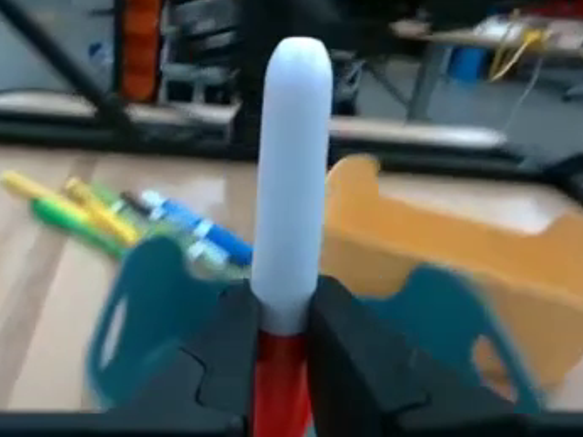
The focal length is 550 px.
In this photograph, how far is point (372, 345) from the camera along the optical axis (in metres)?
0.077

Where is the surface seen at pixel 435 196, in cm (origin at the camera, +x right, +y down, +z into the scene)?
(15.3, -2.4, 61.8)

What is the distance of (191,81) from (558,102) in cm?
317.6

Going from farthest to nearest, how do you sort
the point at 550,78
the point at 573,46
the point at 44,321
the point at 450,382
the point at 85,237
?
the point at 550,78
the point at 573,46
the point at 85,237
the point at 44,321
the point at 450,382

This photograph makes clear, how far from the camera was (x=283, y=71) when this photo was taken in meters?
0.085

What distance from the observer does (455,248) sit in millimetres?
478

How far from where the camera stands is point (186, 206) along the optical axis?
511mm

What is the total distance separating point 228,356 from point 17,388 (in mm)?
283

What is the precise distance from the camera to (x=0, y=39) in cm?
350.2

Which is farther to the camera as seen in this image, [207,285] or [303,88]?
[207,285]

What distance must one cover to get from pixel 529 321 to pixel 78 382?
0.273m

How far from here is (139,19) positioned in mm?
2353

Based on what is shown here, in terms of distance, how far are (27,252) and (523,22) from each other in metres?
2.398

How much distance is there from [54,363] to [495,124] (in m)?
3.632

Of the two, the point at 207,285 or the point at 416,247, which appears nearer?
the point at 207,285

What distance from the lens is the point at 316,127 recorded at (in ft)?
0.286

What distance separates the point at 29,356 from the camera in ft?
1.046

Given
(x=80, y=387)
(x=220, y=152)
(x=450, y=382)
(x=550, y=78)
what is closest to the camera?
(x=450, y=382)

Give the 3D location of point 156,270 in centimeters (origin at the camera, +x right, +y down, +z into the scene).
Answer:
(-8.1, 3.1, 31.6)

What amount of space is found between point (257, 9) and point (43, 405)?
241 millimetres

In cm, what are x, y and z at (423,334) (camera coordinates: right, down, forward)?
(7.9, 7.1, 34.8)

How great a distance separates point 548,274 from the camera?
17.90 inches
